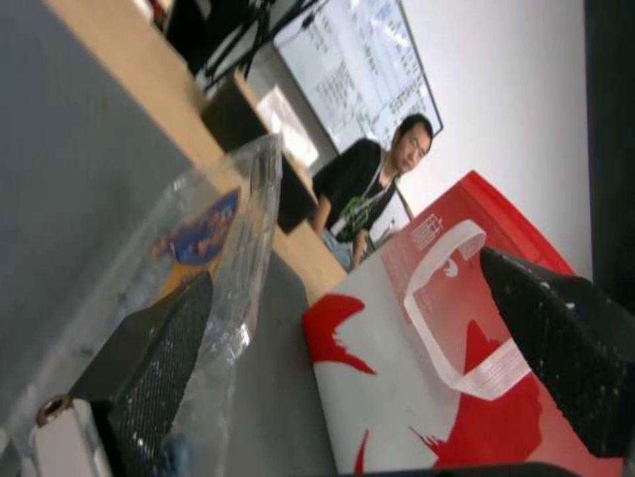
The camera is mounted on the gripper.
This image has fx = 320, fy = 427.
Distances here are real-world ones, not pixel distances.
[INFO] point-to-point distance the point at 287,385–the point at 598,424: 32.6cm
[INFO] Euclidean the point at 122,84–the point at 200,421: 31.0cm
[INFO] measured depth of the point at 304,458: 32.9cm
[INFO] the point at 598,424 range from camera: 7.2cm
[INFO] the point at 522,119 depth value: 293.3cm
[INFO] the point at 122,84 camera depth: 37.8cm
